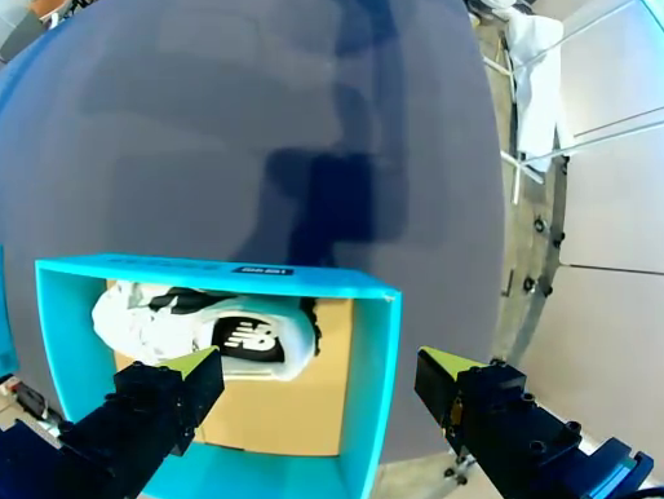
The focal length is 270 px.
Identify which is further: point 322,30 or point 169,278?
point 322,30

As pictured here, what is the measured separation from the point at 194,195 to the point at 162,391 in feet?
1.008

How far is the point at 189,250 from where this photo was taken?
31.5 centimetres

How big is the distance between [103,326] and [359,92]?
45.4 cm

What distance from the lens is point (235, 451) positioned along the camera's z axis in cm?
31.6

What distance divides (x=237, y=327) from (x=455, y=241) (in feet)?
0.991

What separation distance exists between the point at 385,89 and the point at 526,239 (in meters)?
1.333

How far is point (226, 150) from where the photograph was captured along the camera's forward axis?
317 millimetres

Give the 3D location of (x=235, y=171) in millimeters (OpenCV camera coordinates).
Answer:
(-120, -99, 319)

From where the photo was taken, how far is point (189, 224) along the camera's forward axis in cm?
31.4

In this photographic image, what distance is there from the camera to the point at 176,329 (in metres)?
0.222

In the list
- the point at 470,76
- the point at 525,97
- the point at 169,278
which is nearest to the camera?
the point at 169,278

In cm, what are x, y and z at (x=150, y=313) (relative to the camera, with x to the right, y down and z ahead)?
(-18.7, 6.7, 23.3)

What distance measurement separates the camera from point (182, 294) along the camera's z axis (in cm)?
25.2

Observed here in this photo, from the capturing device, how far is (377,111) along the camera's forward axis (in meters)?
0.338

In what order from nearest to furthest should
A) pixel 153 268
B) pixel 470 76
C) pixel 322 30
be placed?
pixel 153 268, pixel 322 30, pixel 470 76

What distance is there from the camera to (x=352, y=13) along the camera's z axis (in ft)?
1.085

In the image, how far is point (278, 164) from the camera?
0.325 m

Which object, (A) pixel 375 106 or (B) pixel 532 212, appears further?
(B) pixel 532 212

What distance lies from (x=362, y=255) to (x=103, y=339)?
0.353m

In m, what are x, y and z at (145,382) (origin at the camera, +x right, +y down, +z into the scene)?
(-0.054, 0.039, 0.059)

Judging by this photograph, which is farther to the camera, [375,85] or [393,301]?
[375,85]

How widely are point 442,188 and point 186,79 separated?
1.331 feet
